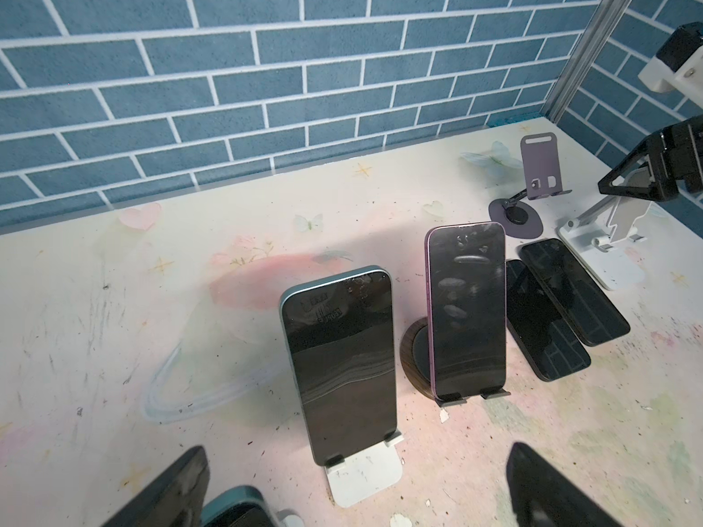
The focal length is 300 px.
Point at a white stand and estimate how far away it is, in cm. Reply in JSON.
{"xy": [368, 471], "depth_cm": 26.4}
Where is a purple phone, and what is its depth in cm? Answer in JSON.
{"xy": [466, 301], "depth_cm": 25.9}
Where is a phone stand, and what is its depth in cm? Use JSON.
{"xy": [592, 237], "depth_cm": 45.7}
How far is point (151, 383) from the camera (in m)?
0.30
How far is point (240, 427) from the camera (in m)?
0.28
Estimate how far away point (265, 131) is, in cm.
45.3
